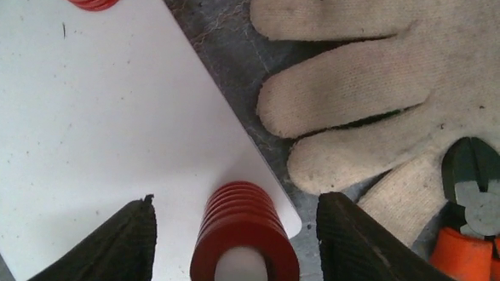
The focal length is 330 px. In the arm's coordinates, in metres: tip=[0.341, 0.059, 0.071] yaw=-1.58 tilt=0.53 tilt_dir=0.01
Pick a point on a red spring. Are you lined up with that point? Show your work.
Red spring: at (241, 218)
Going straight down, the gripper lands at: (228, 213)
Gap right in the picture ≈ 0.004 m
Gap up in the picture ≈ 0.001 m
Picture right, in the arm's axes = (cos(yaw), sin(yaw)) = (cos(-1.58), sin(-1.58)) = (-0.009, -1.000)
Picture up, in the arm's axes = (-sin(yaw), cos(yaw)) = (1.000, -0.009)
Move = gap right × picture right + gap up × picture up = 0.004 × (-0.009, -1.000) + 0.001 × (1.000, -0.009) = (0.001, -0.004) m
New position = tip + move = (0.341, 0.059) + (0.001, -0.004) = (0.342, 0.055) m
Distance to move = √(0.001² + (-0.004)²) = 0.004 m
Lined up (within 0.02 m)? 0.004 < 0.02, so yes
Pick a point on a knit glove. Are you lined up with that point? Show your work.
Knit glove: at (427, 9)
Going straight down, the gripper lands at: (228, 213)
Gap right in the picture ≈ 0.075 m
Gap up in the picture ≈ 0.068 m
Picture right, in the arm's axes = (cos(yaw), sin(yaw)) = (cos(-1.58), sin(-1.58)) = (-0.009, -1.000)
Picture up, in the arm's axes = (-sin(yaw), cos(yaw)) = (1.000, -0.009)
Move = gap right × picture right + gap up × picture up = 0.075 × (-0.009, -1.000) + 0.068 × (1.000, -0.009) = (0.067, -0.076) m
New position = tip + move = (0.341, 0.059) + (0.067, -0.076) = (0.408, -0.017) m
Distance to move = √(0.067² + (-0.076)²) = 0.101 m
Lined up (within 0.02 m)? 0.101 ≥ 0.02, so no
